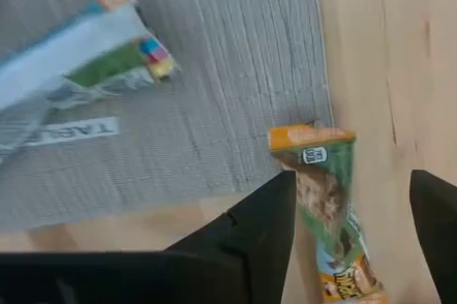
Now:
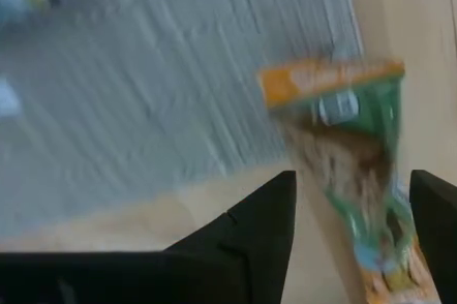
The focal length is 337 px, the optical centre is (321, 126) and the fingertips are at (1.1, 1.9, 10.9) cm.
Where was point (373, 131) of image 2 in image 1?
[335, 172]
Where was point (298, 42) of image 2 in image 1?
[294, 115]
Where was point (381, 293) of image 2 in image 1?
[332, 293]
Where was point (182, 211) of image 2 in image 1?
[199, 216]
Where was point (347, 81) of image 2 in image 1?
[321, 139]
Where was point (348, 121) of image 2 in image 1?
[319, 164]
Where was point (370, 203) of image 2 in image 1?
[330, 220]
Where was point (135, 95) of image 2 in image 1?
[189, 136]
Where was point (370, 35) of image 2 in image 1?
[339, 116]
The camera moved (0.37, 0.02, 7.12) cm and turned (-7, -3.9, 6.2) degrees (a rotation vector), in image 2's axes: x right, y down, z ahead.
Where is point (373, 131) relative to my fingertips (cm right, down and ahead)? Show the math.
Match in image 1: (335, 172)
Lens distortion: small, but the shift is too small to rely on once the turn is undone
Depth ≈ 11.9 cm
Right of the camera = (x − centre x) × depth ÷ focal length = (373 − 321) × 11.9 ÷ 337 = 1.8 cm
Down from the camera = (y − centre y) × depth ÷ focal length = (131 − 126) × 11.9 ÷ 337 = 0.2 cm
Offset = (right, down, depth) − fingertips = (1.8, 0.2, 11.9) − (1.1, 1.9, 10.9) = (0.7, -1.7, 1.0) cm
Is that point where the fingertips would close? no
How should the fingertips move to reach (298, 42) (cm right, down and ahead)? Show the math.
Match in image 1: (294, 115)
Lens distortion: small
With the camera's turn undone = (294, 115) rotated by (7, 3.9, -6.2) degrees = (314, 75)
Shift in y = 75 − 42 = 33 px
Pixels from centre = 75 − 126 = -51 px
Depth = (focal length × move down − pixels from centre × move ahead) ÷ shift = (337 × 0.02 − (-51) × 7.12) ÷ 33 = (6.74 − (-363.12)) ÷ 33 = 369.86 ÷ 33 = 11.2 cm
Right of the camera = (x − centre x) × depth ÷ focal length = (298 − 321) × 11.2 ÷ 337 = -0.8 cm
Down from the camera = (y − centre y) × depth ÷ focal length = (42 − 126) × 11.2 ÷ 337 = -2.8 cm
Offset = (right, down, depth) − fingertips = (-0.8, -2.8, 11.2) − (1.1, 1.9, 10.9) = (-1.9, -4.7, 0.3) cm
Is that point where the fingertips would close? no
